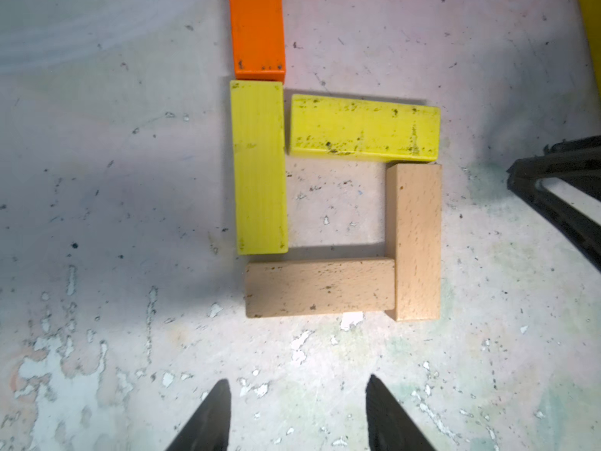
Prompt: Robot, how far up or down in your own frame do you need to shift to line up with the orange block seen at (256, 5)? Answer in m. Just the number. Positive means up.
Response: +0.127

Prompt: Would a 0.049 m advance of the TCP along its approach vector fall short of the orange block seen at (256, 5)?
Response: Yes.

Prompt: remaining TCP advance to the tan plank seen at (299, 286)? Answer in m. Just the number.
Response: 0.058

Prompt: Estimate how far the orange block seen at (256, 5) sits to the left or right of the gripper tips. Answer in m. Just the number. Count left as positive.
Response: +0.022

